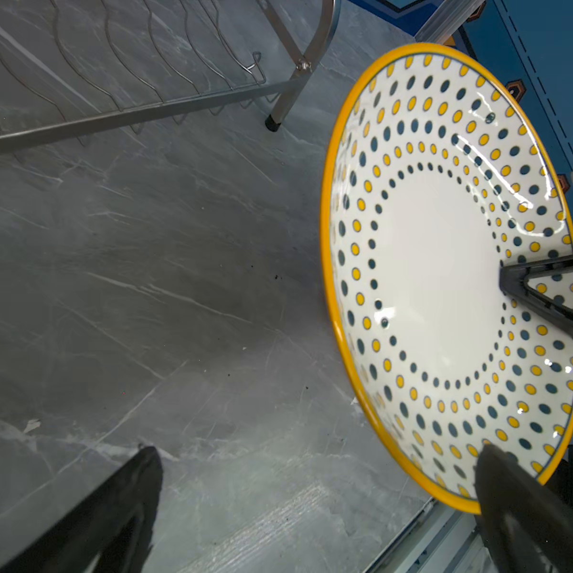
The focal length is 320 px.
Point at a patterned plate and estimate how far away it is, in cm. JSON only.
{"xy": [445, 201], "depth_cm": 19.2}
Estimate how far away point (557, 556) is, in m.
0.067
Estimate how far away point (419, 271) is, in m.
0.174
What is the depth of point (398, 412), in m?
0.145
